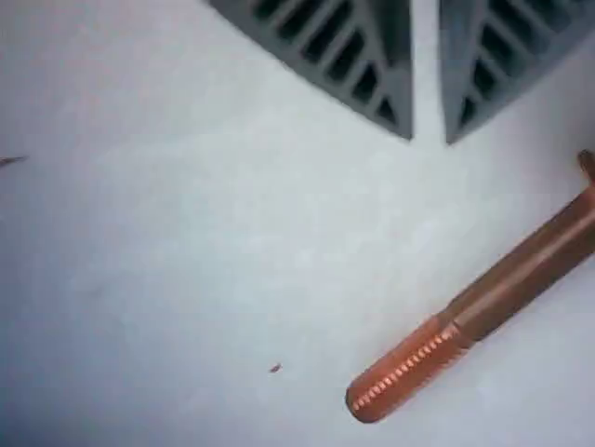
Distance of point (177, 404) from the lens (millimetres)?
142 mm.
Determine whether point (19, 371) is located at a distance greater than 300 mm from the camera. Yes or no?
No.
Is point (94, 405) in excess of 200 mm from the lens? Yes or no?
No.
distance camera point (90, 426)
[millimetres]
139 mm.
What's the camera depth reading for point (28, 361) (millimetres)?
143 mm.
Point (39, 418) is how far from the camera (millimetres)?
139 mm.
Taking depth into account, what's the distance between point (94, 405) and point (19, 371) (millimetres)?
28 mm.
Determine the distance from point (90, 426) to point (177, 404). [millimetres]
28 mm.
